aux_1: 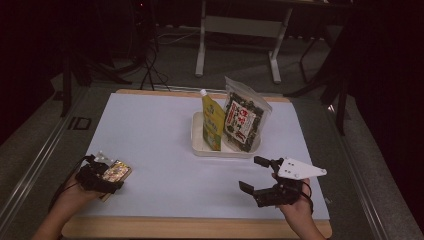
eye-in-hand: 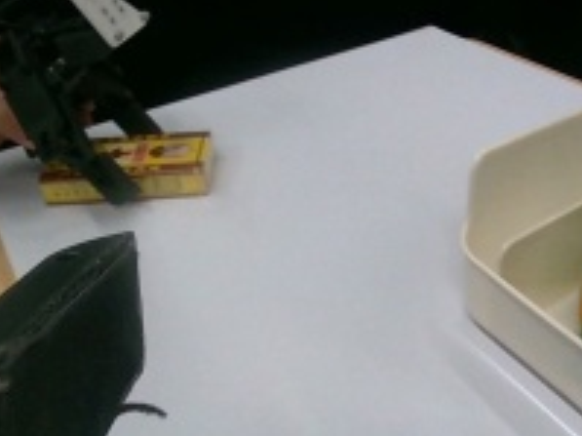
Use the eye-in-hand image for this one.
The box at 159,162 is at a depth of 47.6 cm.
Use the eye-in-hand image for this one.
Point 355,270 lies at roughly 39.1 cm from the camera.
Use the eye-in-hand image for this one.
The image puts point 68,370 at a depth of 7.4 cm.
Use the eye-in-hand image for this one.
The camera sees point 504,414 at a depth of 29.5 cm.
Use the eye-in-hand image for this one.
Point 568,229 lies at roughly 32.0 cm from the camera.
